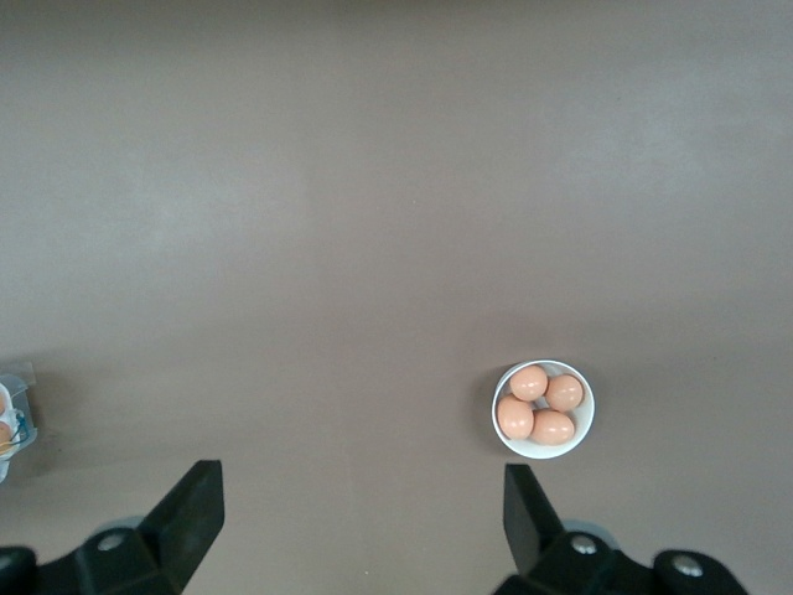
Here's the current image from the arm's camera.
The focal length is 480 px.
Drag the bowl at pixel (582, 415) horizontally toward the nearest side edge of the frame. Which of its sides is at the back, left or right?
left
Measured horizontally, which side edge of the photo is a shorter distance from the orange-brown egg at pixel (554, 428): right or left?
right
